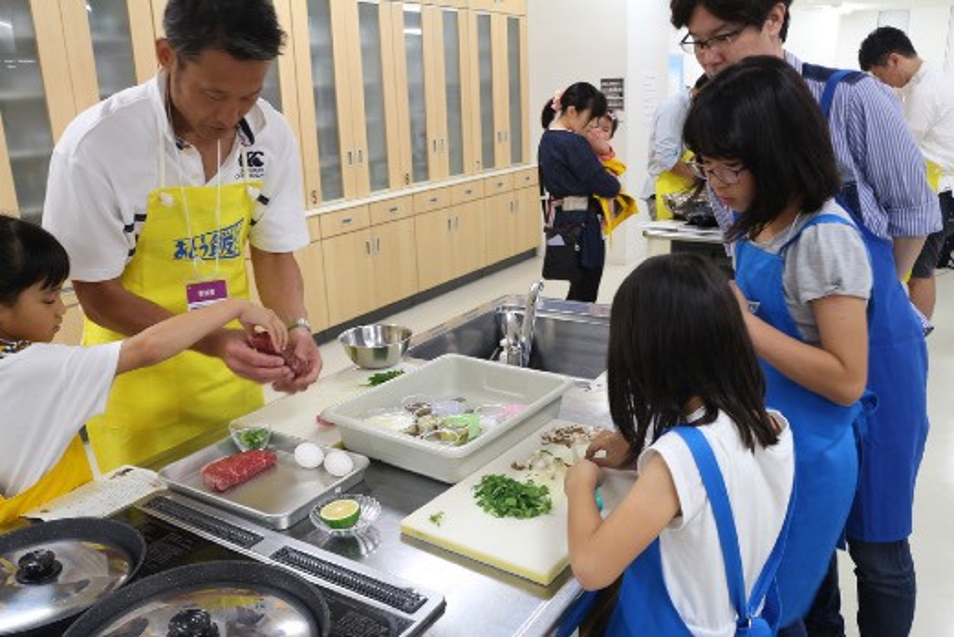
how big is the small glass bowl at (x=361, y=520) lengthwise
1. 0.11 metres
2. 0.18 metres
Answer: 1. 0.11 metres
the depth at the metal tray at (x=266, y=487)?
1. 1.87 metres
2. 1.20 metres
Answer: 1. 1.87 metres
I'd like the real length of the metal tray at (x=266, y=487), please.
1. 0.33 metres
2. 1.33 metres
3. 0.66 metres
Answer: 1. 0.33 metres
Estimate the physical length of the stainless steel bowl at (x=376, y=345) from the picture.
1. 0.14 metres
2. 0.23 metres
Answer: 1. 0.14 metres
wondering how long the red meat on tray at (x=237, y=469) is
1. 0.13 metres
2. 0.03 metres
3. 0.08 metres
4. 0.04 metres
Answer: 1. 0.13 metres
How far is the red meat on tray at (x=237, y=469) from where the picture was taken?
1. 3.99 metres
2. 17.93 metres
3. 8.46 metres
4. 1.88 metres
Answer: 4. 1.88 metres
